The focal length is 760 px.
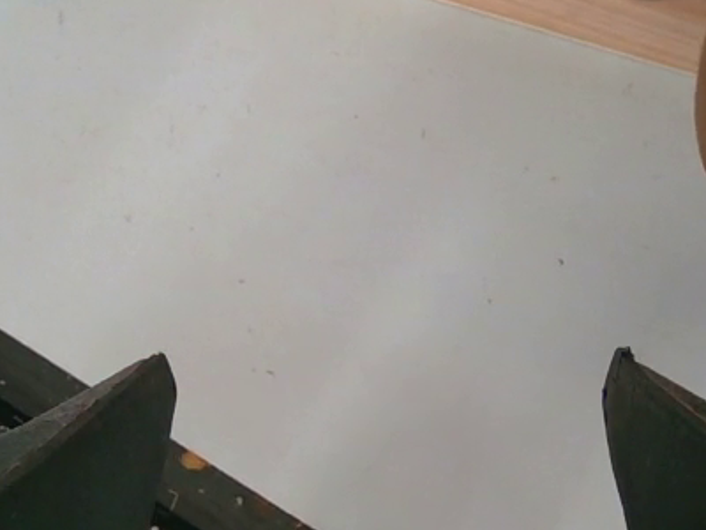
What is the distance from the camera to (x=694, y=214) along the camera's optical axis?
15.60 inches

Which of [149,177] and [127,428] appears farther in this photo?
[149,177]

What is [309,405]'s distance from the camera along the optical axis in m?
0.398

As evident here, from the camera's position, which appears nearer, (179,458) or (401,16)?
(179,458)

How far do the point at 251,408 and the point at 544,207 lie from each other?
18.9 centimetres

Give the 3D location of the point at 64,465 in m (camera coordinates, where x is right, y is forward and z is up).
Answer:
(-0.037, 0.100, -0.026)

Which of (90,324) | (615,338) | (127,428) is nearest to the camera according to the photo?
(127,428)

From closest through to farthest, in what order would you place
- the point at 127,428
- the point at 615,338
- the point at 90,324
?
the point at 127,428 → the point at 615,338 → the point at 90,324

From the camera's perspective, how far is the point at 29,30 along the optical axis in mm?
465

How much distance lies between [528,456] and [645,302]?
3.96 inches

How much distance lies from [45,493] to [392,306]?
0.315 m

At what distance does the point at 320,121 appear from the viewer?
43.2 cm

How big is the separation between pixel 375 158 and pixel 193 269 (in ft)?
0.383

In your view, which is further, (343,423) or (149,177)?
(149,177)

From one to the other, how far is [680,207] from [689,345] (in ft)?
0.242

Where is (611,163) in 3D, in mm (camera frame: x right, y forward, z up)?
(141, 408, 55)

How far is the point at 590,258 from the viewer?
1.304 feet

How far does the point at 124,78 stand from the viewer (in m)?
0.451

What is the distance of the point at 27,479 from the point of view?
0.090 meters

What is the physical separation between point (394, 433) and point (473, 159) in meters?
0.154

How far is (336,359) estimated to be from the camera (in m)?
0.401

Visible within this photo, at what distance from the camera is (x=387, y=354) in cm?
39.9

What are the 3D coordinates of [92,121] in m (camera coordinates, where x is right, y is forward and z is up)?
(-0.149, 0.448, 0.082)
